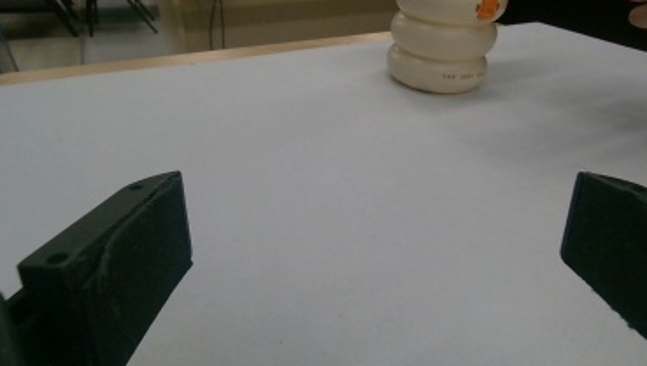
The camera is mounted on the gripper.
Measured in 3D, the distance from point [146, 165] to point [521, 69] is 42.2 centimetres.
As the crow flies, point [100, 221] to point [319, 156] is 20.7 centimetres.
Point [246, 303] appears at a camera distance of 17.0 centimetres.
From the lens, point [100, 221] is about 6.8 centimetres away.
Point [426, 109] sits 34.3 centimetres from the camera.
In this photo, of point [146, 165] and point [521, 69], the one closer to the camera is point [146, 165].
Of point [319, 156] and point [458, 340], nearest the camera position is point [458, 340].
